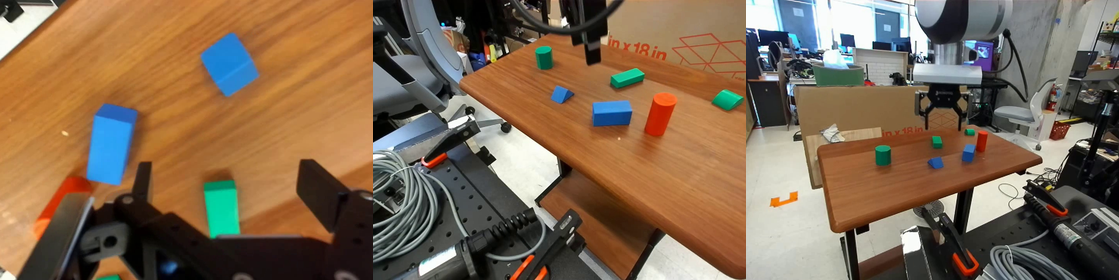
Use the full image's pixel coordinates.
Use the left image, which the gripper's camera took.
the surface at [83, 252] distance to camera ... 10 cm
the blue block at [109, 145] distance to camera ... 22 cm
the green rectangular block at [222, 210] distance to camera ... 27 cm
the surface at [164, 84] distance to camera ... 23 cm
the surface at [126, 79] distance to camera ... 23 cm
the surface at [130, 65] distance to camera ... 22 cm
